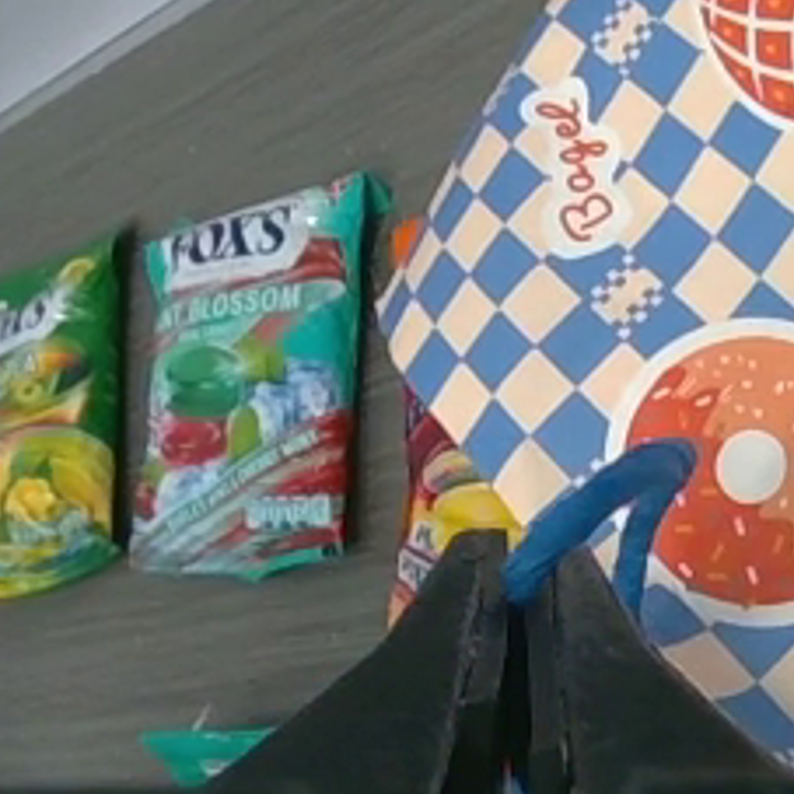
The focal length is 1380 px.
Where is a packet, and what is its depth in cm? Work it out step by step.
Pixel: (40, 355)
Edge pixels: (34, 271), (34, 592)
Size in pixels = 592 − 271 = 321 px
Real size ≈ 15.8 cm
Distance = focal length × real size ÷ size in pixels = 1380 × 15.8 ÷ 321 = 67.9 cm
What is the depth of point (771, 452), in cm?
20.9
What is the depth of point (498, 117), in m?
0.268
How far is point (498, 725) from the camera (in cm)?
11.0
